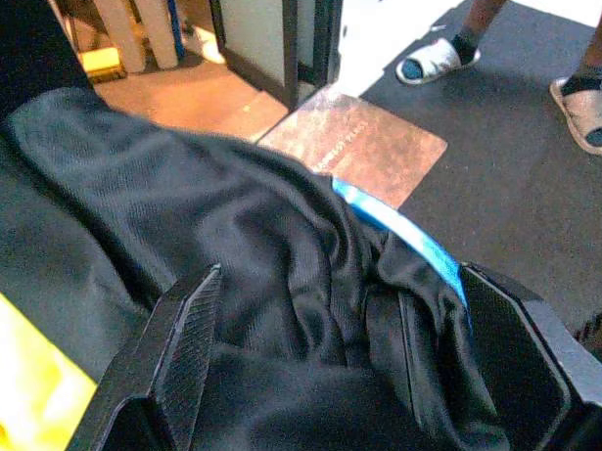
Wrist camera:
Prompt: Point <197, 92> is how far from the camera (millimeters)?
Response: 1031 millimeters

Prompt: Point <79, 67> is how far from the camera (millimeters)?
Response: 258 millimeters

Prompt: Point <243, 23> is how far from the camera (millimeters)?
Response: 946 millimeters

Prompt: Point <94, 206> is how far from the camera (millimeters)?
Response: 134 millimeters

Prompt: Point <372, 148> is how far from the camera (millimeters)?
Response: 919 millimeters

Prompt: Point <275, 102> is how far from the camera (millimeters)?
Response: 1009 millimeters

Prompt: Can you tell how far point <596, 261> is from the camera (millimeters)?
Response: 771 millimeters

